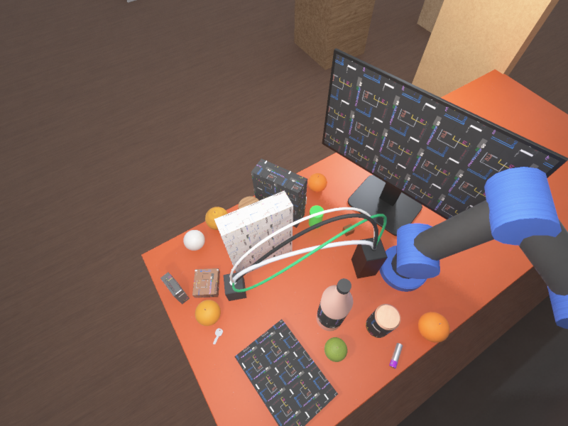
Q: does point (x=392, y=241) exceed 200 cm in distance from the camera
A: no
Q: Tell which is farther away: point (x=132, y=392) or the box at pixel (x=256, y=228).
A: point (x=132, y=392)
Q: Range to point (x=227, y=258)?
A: 104.4 cm
